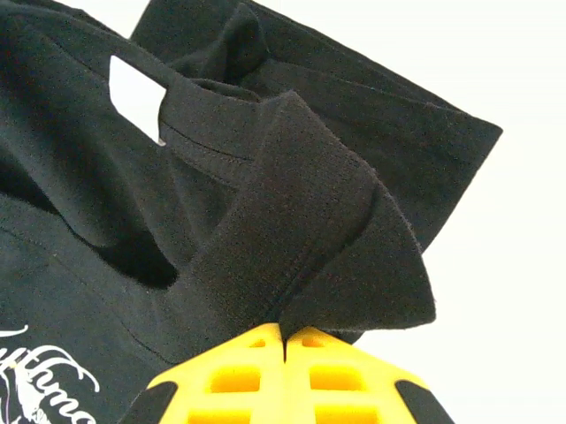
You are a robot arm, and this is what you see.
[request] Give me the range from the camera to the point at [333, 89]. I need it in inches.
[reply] 7.8
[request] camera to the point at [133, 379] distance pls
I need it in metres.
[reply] 0.193
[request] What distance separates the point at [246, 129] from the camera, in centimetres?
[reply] 10.4
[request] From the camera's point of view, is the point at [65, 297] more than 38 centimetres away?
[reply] nope
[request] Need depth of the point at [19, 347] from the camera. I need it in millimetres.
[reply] 219
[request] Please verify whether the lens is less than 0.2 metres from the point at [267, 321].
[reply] yep
